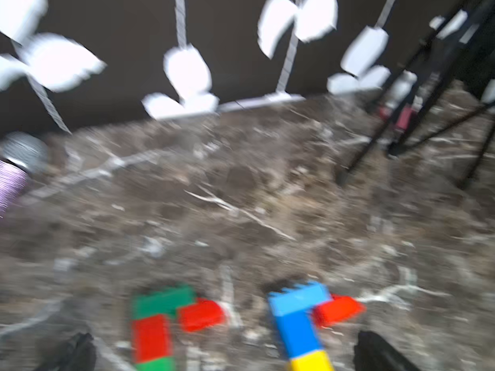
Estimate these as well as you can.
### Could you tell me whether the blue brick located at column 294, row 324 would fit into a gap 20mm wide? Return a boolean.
False

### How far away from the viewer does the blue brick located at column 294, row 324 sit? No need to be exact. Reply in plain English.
The estimated depth of the blue brick located at column 294, row 324 from the camera is 288mm.

